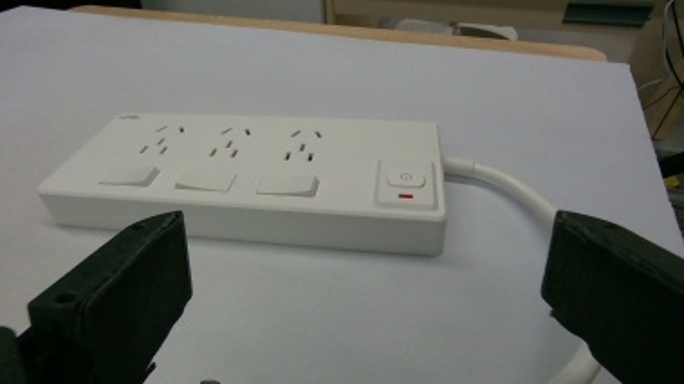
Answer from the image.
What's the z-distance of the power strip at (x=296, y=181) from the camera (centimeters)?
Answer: 19.7 centimeters.
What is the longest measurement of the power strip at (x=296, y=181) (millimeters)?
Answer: 210 millimeters.
